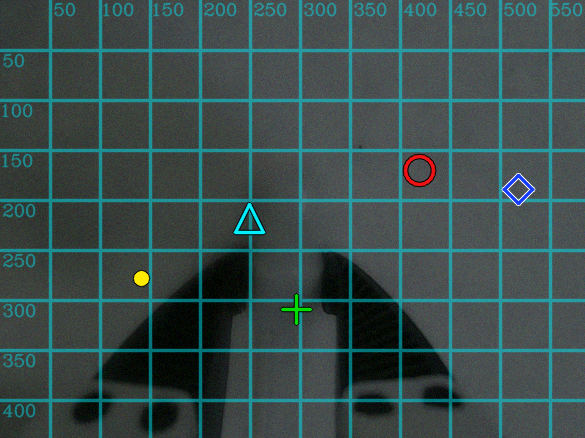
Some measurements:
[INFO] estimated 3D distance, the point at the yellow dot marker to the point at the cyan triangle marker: 1.8 inches
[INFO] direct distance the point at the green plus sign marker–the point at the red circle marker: 2.4 inches
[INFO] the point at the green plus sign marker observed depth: 5.2 inches
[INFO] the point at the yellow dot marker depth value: 5.9 inches
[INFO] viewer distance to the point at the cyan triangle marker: 5.6 inches
